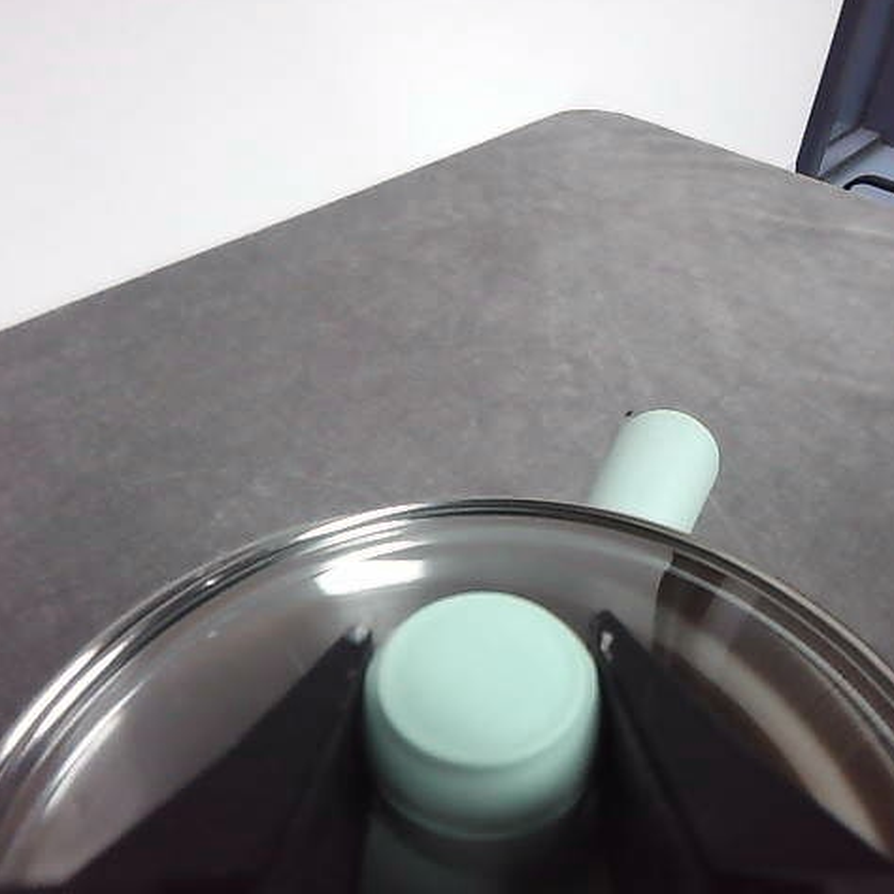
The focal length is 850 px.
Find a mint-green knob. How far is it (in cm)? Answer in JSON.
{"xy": [481, 685], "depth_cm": 10.1}
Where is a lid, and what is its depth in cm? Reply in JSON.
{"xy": [172, 685], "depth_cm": 15.3}
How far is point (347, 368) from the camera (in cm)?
47.4
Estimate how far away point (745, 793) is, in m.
0.077
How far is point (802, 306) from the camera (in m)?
0.556
